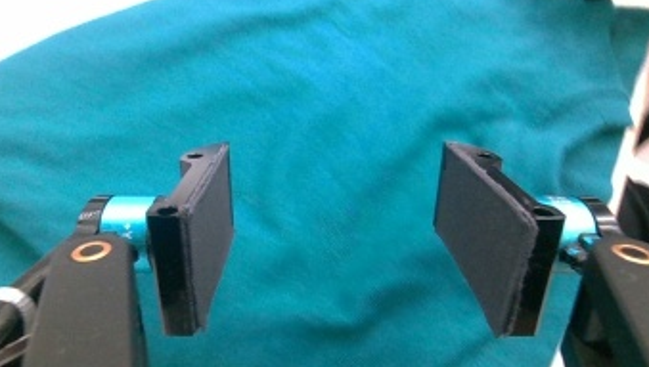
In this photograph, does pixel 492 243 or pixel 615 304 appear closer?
pixel 615 304

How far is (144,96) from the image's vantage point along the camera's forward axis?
19.3cm

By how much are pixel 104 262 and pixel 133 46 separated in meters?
0.17

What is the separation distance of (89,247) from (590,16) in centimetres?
36.6

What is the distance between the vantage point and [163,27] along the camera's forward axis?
212 mm

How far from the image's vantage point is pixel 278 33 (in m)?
0.23

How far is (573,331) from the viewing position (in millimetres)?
77

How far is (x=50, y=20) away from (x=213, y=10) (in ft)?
0.28

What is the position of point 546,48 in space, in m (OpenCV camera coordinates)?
(0.151, -0.092, 0.288)

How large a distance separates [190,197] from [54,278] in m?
0.03

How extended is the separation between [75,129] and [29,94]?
0.089ft

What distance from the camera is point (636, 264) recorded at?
0.07 m

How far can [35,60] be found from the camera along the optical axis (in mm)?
184

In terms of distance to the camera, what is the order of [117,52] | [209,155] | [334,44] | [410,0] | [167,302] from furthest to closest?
[410,0] > [334,44] > [117,52] > [209,155] > [167,302]

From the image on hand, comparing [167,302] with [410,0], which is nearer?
[167,302]

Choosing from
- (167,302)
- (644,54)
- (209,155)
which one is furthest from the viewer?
(644,54)

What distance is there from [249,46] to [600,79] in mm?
229

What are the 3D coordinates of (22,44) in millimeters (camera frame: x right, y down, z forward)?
(-145, -67, 187)

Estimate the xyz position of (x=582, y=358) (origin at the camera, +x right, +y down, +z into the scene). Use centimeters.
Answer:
(4.4, 3.0, 7.4)

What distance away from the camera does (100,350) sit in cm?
5.0

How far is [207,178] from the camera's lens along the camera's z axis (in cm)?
9.2

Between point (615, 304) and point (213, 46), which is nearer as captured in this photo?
point (615, 304)

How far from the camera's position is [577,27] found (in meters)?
0.30
